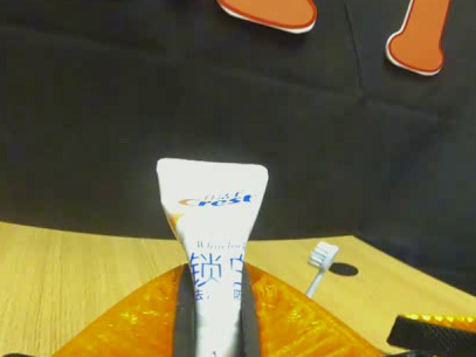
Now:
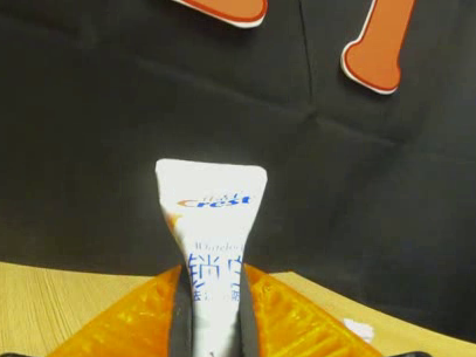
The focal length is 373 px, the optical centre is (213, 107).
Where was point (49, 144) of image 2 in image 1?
[149, 139]
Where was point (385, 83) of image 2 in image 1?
[428, 66]
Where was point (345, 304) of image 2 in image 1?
[398, 268]
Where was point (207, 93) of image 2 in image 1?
[273, 89]
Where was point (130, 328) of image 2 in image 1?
on the gripper
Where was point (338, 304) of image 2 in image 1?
[391, 269]
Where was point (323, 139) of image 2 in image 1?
[373, 120]
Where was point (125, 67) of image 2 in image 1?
[205, 74]
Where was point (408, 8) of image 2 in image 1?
out of view
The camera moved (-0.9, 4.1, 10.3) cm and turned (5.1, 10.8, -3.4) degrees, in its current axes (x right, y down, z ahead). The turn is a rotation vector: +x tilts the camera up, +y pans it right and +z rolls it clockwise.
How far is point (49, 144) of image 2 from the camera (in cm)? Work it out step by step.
In image 1: (149, 139)
Lens distortion: too large to triangulate
Depth: about 38.0 cm
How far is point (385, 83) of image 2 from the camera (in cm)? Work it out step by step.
In image 1: (428, 66)
Lens distortion: too large to triangulate
Depth: about 58.9 cm
